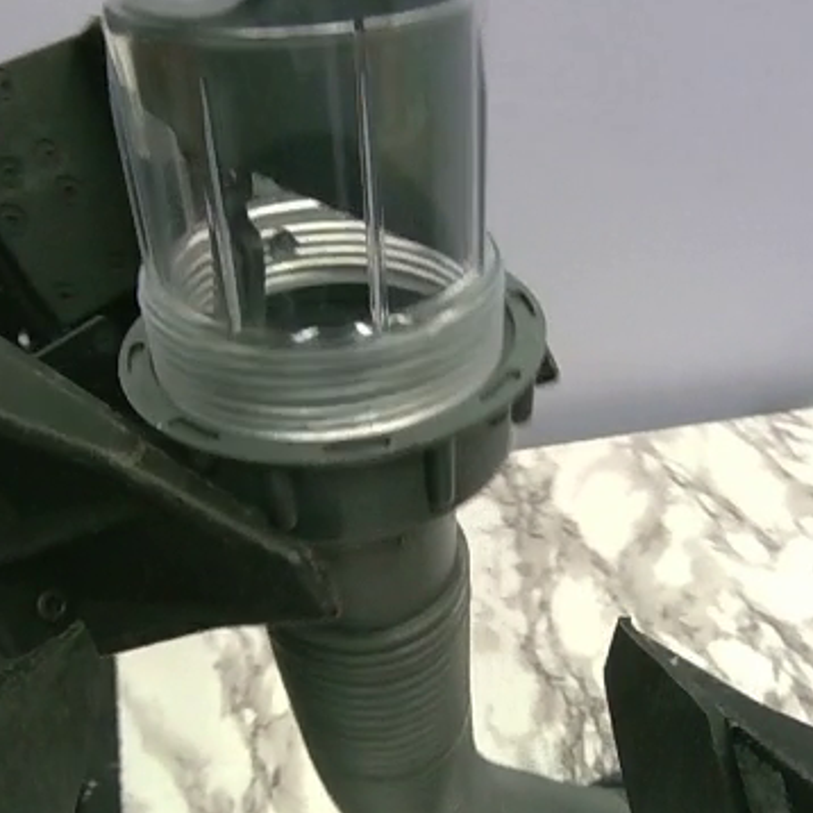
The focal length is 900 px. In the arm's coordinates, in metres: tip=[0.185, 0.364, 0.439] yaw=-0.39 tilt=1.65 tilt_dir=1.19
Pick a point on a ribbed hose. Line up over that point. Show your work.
Ribbed hose: at (405, 671)
Where the gripper would land: (351, 654)
Error right in the image ~ 0.011 m
Error up in the image ~ 0.016 m
Image right, in the arm's axes = (cos(yaw), sin(yaw)) = (cos(-0.39), sin(-0.39)) = (0.925, -0.380)
Image up, in the arm's axes = (-sin(yaw), cos(yaw)) = (0.380, 0.925)
Move = error right * image right + error up * image up = 0.011 * (0.925, -0.380) + 0.016 * (0.380, 0.925) = (0.016, 0.011) m
Target = tip + move = (0.185, 0.364) + (0.016, 0.011) = (0.201, 0.375) m
Length of the move = sqrt(0.016**2 + 0.011**2) = 0.019 m
Lined up already (within 0.02 m)? 0.019 < 0.02, so yes
